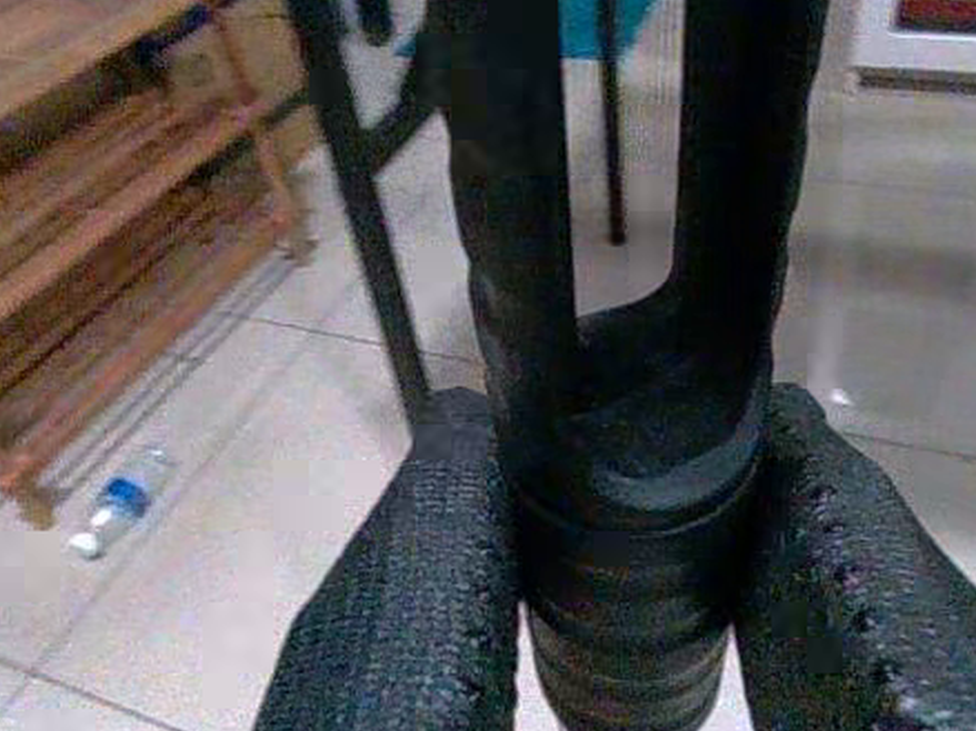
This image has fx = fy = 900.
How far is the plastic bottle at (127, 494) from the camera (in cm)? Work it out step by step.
Physical span ≈ 14.9 cm
Edges: (86, 556), (159, 447)
Apparent span = √((159 − 86)² + (556 − 447)²) = 131 px
Distance = focal length × physical span / apparent span = 900 × 14.9 / 131 = 102.4 cm
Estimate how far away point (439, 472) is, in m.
0.077
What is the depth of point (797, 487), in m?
0.077
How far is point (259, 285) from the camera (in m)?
1.318
